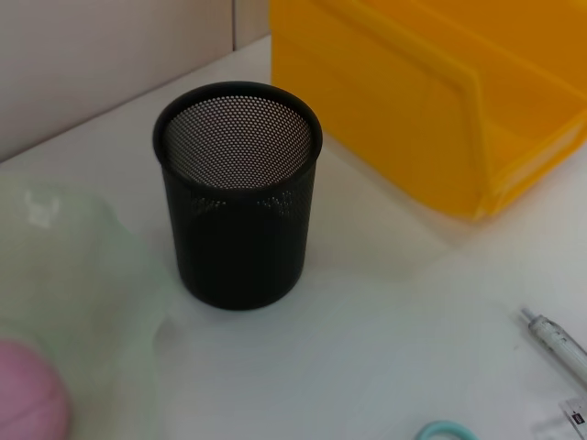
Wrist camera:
### Work out whether the surface at 368,108 or the surface at 127,120 is the more distant one. Use a full sentence.
Between the surface at 368,108 and the surface at 127,120, the greater distance from the camera belongs to the surface at 127,120.

### Given the surface at 403,258 and the surface at 385,402, return the one closer to the camera. Use a full sentence.
Weighing the surface at 403,258 against the surface at 385,402 for camera distance, the nearer is the surface at 385,402.

### depth of the surface at 543,76
Use a full sentence.
Along the camera's viewing axis, the surface at 543,76 is 15.4 in out.

### Depth reading at the surface at 424,222? Use a full sentence.
From the look of it, the surface at 424,222 is 15.0 in from the camera.

### how far between the surface at 533,158 and the surface at 424,222
Use a full sentence.
In the real scene, the surface at 533,158 and the surface at 424,222 are separated by 3.2 in, point to point.

### Using depth, how far is the surface at 385,402 from the surface at 403,258? Use a full sentence.
The distance separating the surface at 385,402 and the surface at 403,258 is roughly 3.9 in.

### What's the distance from my viewpoint to the surface at 533,158? Use a full sentence.
The camera sees the surface at 533,158 at a depth of 13.1 in.

